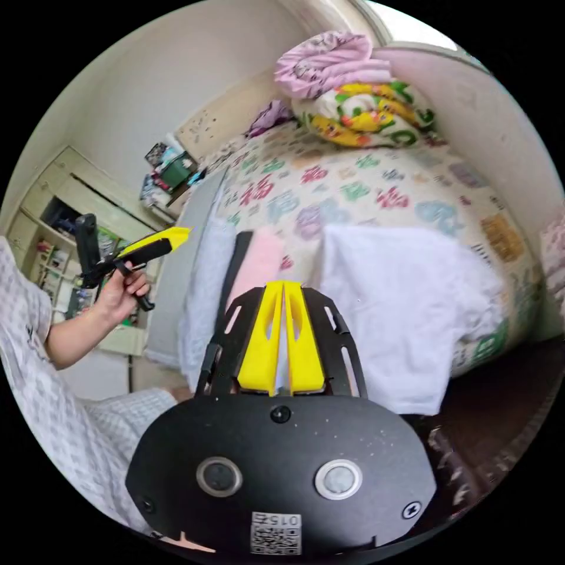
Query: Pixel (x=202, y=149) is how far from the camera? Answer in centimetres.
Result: Roughly 132.8 centimetres
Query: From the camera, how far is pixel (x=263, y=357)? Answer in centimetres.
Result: Roughly 6.8 centimetres
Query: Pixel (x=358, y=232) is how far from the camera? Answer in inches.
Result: Roughly 11.2 inches
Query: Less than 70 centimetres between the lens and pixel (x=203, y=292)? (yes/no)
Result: Yes
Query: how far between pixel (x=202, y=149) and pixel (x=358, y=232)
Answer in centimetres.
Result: Roughly 206.6 centimetres
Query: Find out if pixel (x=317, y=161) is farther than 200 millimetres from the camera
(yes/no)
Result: Yes
